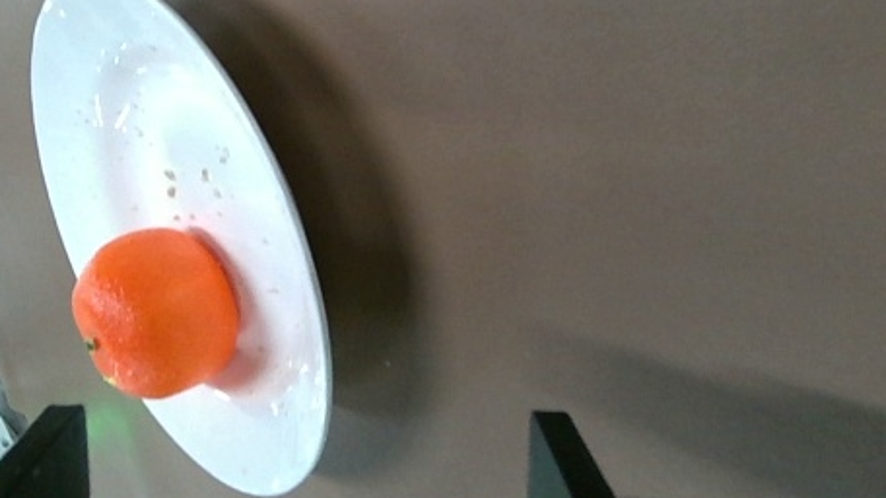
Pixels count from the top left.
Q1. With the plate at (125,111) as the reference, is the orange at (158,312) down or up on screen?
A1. down

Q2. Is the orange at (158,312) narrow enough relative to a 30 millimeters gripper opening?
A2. No

